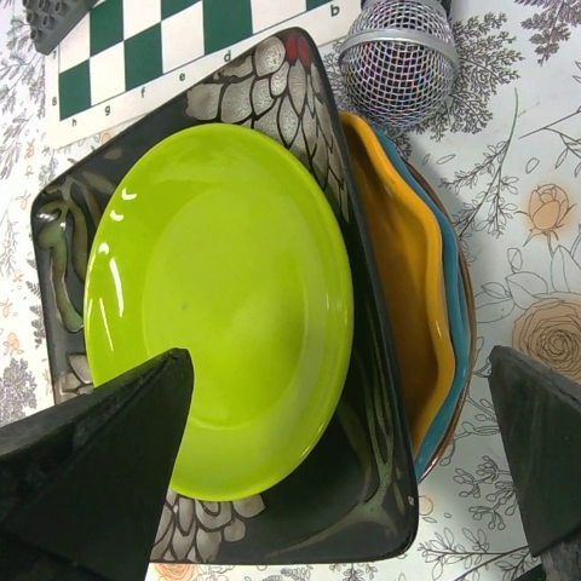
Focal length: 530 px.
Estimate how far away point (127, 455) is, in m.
0.11
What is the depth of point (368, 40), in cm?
20.7
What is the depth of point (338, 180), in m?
0.18
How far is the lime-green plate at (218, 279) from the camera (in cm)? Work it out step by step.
Physical size ≈ 14.5 cm
Opposite edges: (218, 124), (218, 500)
Apparent size = 500 - 124 = 376 px
Distance = focal length · physical size / apparent size = 530 · 14.5 / 376 = 20.4 cm
